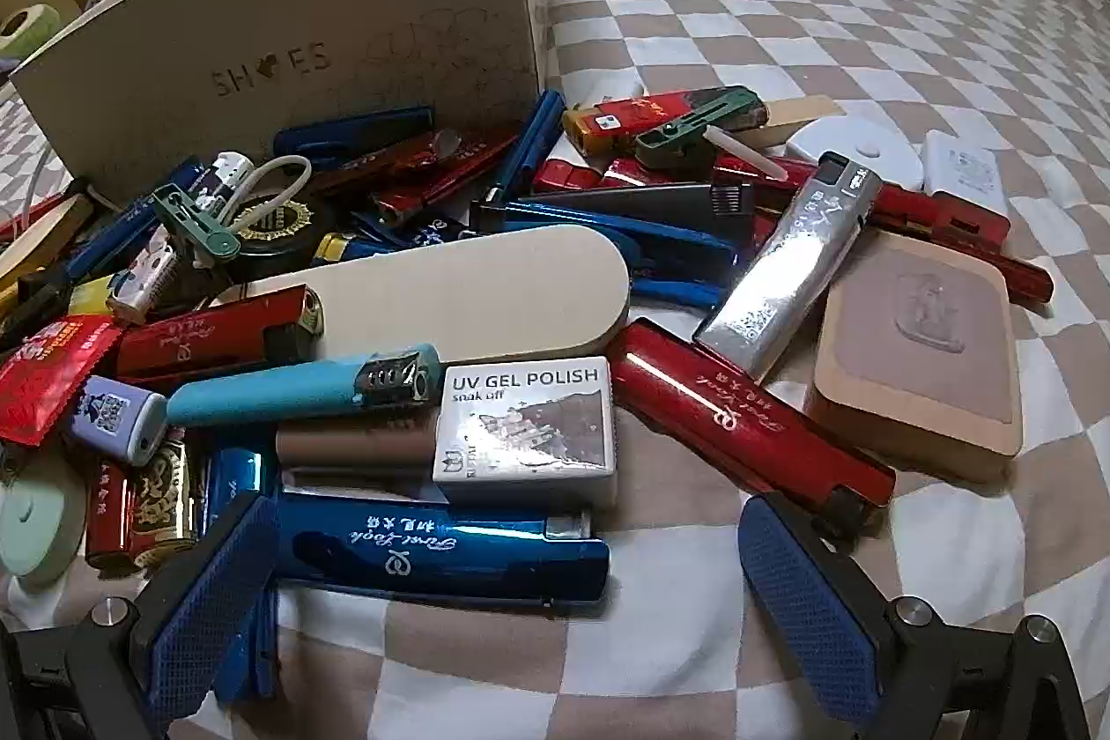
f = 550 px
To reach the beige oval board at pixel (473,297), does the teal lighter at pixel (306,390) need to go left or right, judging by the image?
Right.
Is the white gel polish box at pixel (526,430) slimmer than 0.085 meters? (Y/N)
Y.
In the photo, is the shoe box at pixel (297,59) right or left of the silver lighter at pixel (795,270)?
Left.
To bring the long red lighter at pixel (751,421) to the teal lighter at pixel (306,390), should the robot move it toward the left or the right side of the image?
Left.
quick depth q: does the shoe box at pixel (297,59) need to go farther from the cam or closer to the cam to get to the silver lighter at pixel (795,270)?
Closer.
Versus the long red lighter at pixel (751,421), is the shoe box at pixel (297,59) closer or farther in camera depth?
Farther.
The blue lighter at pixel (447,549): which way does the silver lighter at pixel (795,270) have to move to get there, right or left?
Left.
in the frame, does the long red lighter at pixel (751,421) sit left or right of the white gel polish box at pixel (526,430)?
Right.
